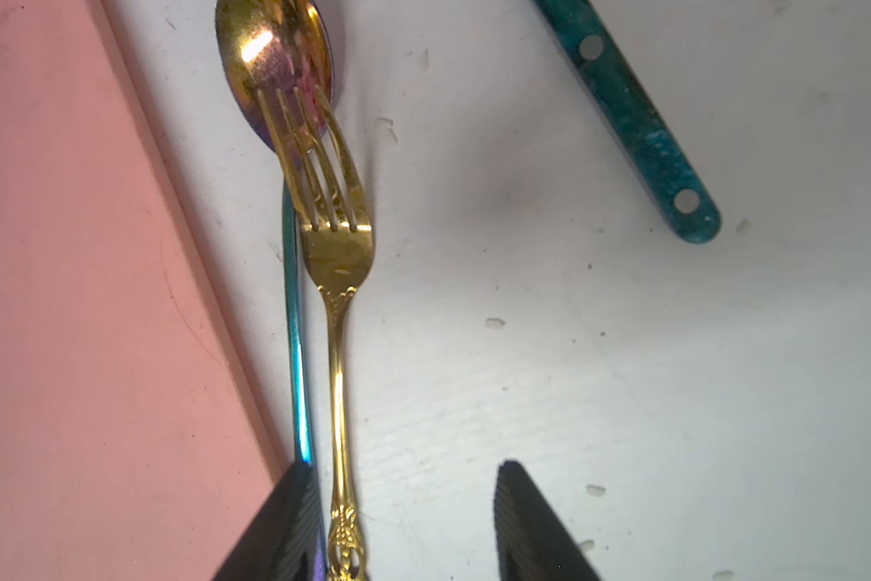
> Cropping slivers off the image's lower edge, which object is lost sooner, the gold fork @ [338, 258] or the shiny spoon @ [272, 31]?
The gold fork.
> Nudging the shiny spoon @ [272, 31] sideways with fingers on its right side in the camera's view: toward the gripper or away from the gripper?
Away from the gripper.
